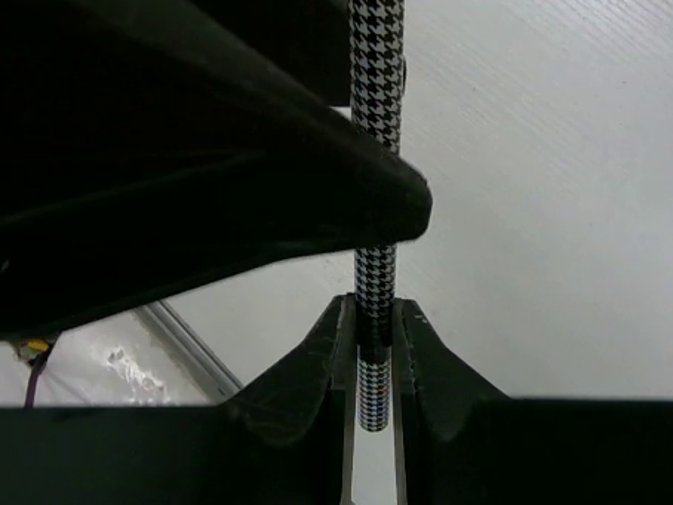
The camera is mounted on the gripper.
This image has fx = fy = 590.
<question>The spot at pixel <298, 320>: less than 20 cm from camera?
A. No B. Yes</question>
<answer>A</answer>
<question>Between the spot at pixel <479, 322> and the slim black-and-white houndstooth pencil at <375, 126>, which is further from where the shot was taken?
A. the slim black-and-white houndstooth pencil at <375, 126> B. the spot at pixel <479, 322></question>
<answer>B</answer>
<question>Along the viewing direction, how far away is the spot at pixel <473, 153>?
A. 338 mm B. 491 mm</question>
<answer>A</answer>
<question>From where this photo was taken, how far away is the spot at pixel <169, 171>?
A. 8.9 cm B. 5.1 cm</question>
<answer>A</answer>
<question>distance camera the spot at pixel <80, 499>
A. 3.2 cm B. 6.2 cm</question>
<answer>A</answer>
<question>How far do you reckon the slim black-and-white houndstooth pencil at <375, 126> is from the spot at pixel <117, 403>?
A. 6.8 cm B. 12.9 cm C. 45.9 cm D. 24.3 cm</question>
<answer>C</answer>
